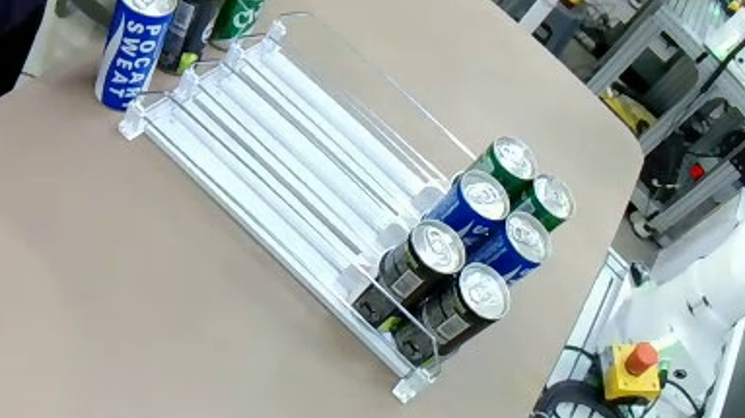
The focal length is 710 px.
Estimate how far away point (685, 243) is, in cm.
222.1
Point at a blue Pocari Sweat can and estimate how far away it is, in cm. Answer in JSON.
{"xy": [473, 207], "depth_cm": 59.1}
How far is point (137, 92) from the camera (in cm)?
66.3
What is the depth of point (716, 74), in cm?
172.2
